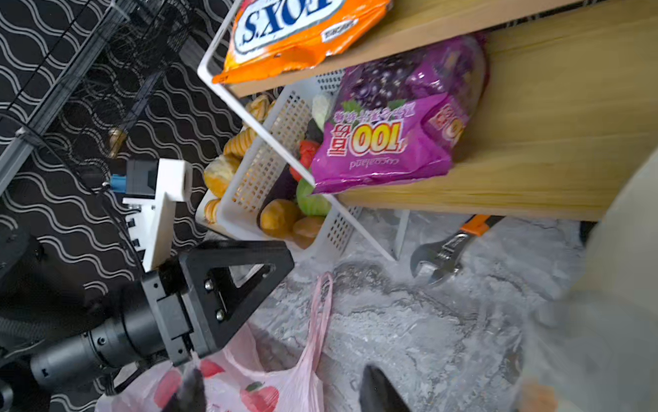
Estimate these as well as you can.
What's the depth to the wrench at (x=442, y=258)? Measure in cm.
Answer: 45.2
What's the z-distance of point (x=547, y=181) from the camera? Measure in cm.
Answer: 27.8
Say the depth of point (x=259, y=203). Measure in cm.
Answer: 64.5
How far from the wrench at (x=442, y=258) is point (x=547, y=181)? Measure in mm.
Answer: 193
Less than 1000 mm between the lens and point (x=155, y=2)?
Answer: yes
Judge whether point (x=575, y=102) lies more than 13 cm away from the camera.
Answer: yes
